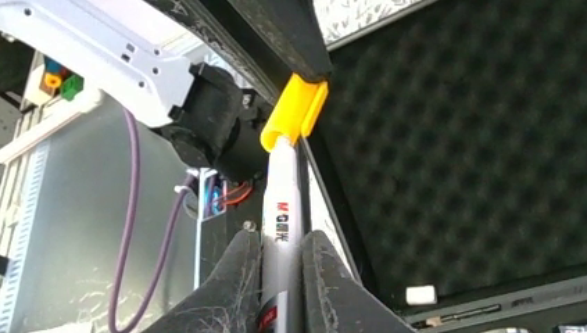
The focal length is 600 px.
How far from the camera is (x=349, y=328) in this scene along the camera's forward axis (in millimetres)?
87

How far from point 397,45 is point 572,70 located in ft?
0.371

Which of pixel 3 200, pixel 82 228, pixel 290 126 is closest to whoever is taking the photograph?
pixel 290 126

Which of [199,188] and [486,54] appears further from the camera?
[199,188]

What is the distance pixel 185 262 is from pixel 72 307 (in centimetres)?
18.6

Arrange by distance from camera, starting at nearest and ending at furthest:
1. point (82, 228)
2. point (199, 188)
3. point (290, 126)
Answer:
point (290, 126) < point (199, 188) < point (82, 228)

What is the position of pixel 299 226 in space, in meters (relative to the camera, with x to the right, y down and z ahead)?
(0.001, 0.015, 0.149)

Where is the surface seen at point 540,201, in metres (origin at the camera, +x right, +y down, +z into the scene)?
(0.166, 0.024, 0.404)

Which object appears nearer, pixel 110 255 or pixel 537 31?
pixel 537 31

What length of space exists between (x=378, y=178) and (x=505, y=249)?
102mm

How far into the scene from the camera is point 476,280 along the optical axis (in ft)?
1.401

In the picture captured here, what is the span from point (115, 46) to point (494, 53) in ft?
1.027

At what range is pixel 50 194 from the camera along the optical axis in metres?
0.912

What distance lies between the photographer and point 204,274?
25.57 inches

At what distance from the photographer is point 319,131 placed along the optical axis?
1.489 ft

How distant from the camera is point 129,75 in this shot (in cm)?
52.6

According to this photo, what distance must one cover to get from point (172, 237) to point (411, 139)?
0.369m

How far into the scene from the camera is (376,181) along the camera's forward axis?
45.0 cm

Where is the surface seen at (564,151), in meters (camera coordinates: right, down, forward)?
(0.177, -0.010, 0.394)

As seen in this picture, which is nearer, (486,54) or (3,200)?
(486,54)

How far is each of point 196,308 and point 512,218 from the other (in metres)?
0.360

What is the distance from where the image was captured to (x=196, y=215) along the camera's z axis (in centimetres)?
69.9

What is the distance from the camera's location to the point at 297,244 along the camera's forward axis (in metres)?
0.144
